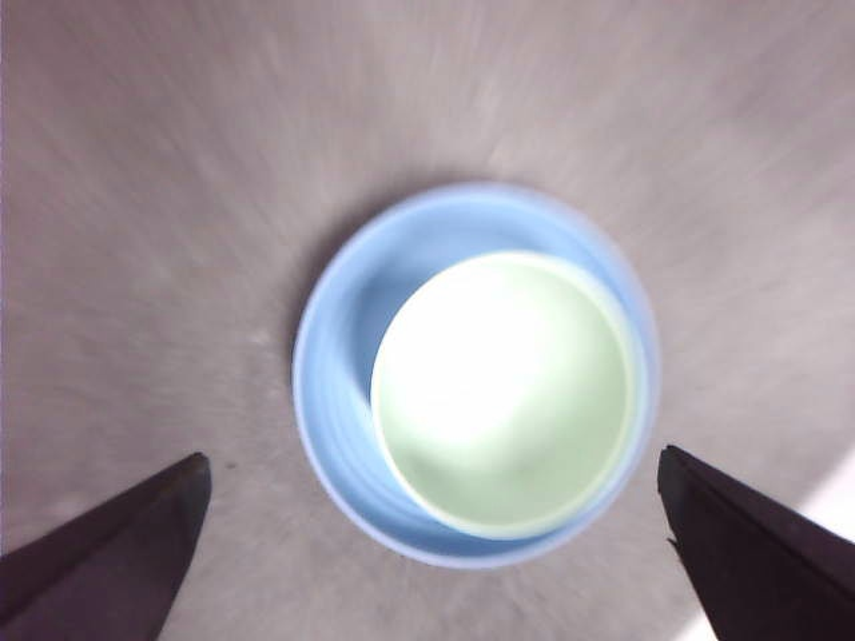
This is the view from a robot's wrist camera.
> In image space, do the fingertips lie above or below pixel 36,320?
below
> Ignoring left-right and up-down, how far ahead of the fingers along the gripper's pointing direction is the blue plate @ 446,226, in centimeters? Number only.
22.0
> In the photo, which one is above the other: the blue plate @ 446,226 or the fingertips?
the blue plate @ 446,226
